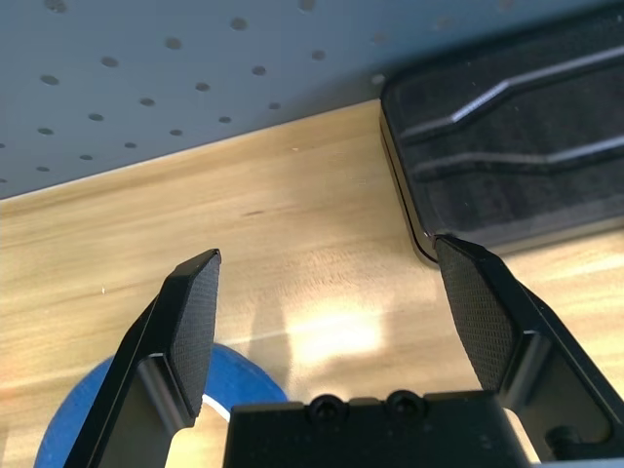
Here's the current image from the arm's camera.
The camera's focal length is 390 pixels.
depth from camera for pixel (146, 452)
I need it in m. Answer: Looks like 0.077 m.
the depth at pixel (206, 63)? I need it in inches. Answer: Its depth is about 8.0 in.
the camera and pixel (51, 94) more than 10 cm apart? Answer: Yes
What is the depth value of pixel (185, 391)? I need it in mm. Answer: That's 85 mm.
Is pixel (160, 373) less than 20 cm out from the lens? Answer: Yes
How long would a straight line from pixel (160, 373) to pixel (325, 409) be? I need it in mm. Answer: About 37 mm apart.
